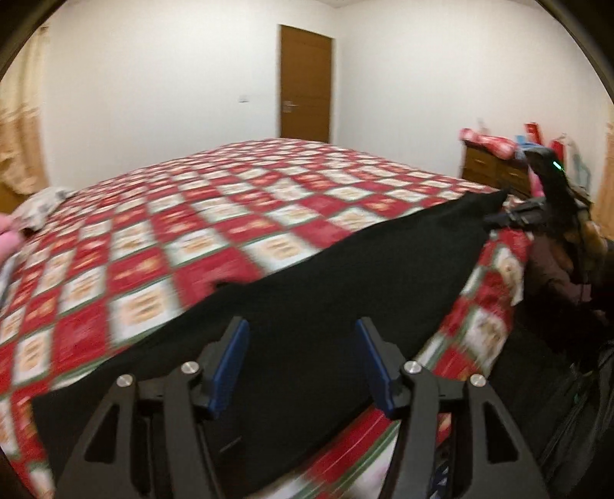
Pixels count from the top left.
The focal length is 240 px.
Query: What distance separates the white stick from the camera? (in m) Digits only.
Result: no white stick visible
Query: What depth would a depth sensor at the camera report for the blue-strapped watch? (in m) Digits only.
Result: not found
